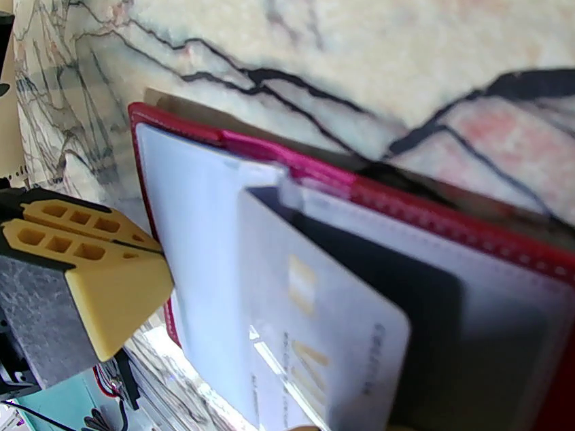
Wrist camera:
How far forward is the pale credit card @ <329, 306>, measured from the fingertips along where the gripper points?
0.5 centimeters
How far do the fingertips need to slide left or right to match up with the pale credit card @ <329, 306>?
left 0.7 centimeters
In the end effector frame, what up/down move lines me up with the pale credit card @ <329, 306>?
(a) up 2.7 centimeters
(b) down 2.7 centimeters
a
